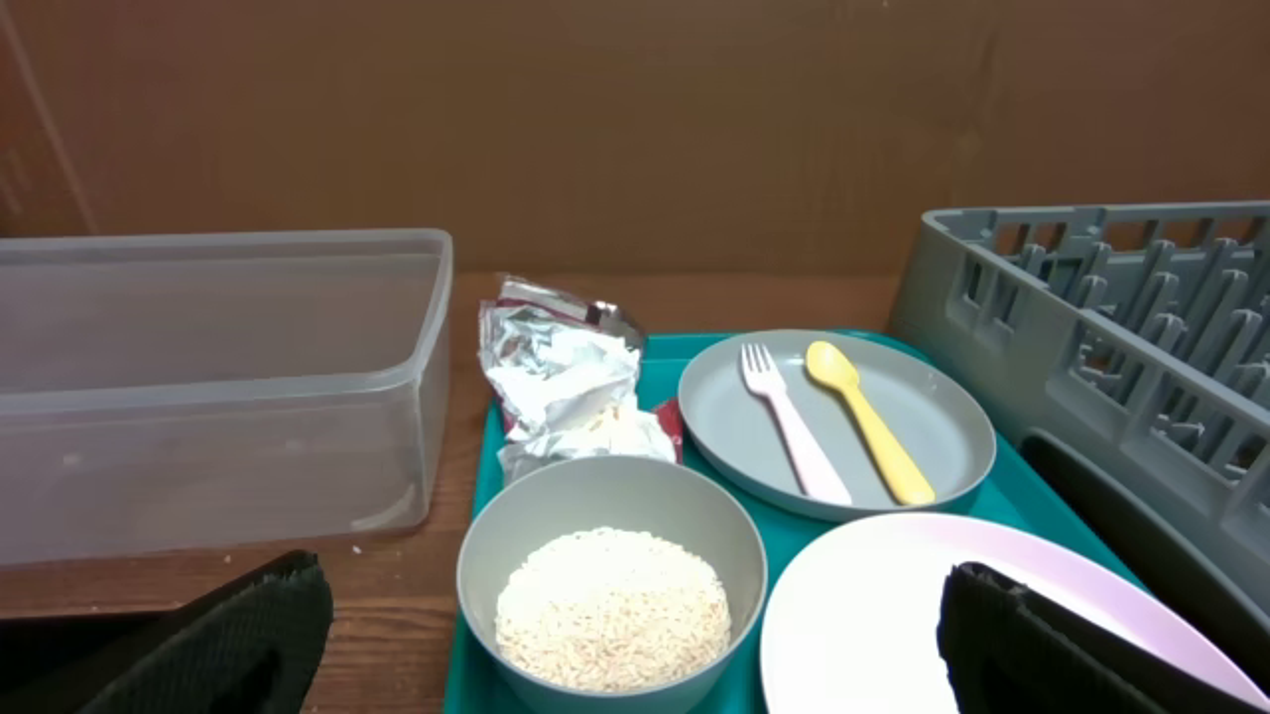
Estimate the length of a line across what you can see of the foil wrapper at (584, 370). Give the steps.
Actual span ≈ 8.6 cm
Endpoints: (495, 388), (639, 360)
Span in the image = sqrt((639 - 495)^2 + (388 - 360)^2) = 147 px
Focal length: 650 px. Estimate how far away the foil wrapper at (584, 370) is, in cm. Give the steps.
Distance from the camera = focal length * actual span / span in the image = 650 * 8.6 / 147 = 38.0 cm
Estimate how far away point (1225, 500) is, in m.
0.28
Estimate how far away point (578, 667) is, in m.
0.24
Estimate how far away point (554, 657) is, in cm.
24.6
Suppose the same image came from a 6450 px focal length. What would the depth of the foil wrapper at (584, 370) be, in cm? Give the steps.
Distance from the camera = focal length * actual span / span in the image = 6450 * 8.6 / 147 = 377.3 cm
